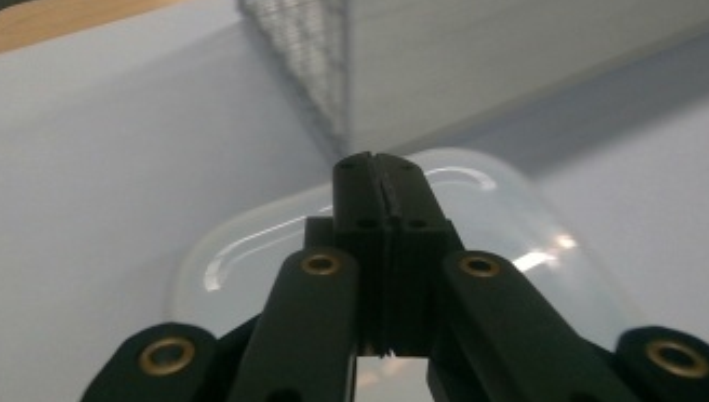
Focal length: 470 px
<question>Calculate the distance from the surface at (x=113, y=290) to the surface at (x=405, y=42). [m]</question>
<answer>0.207 m</answer>
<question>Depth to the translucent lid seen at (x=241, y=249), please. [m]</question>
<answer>0.217 m</answer>
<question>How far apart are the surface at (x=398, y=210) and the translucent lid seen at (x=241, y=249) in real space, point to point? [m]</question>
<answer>0.139 m</answer>
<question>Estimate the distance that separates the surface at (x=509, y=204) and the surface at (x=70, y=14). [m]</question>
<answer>0.369 m</answer>
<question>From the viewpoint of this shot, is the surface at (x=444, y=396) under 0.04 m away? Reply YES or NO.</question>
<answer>NO</answer>
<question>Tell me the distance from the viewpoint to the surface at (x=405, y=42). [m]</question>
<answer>0.281 m</answer>
